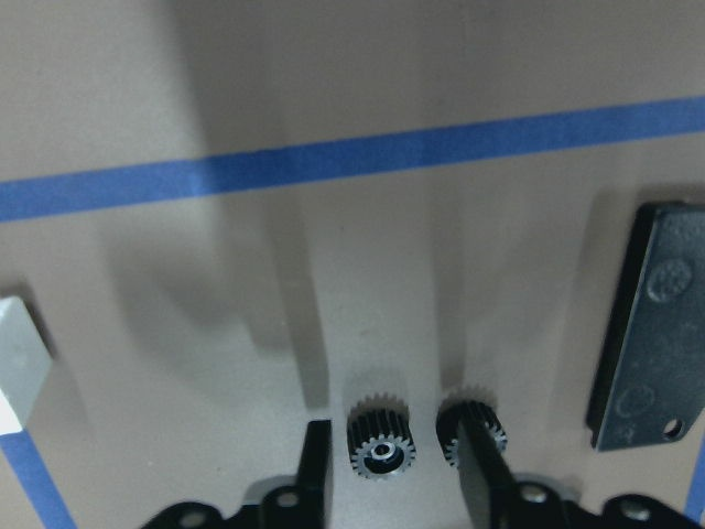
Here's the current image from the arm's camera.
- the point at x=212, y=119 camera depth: 12.4 cm
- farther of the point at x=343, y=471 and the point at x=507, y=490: The point at x=343, y=471
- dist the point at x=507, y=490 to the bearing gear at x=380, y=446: 6.1 cm
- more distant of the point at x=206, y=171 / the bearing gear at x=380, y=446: The bearing gear at x=380, y=446
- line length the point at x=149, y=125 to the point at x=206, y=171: 1.7 cm
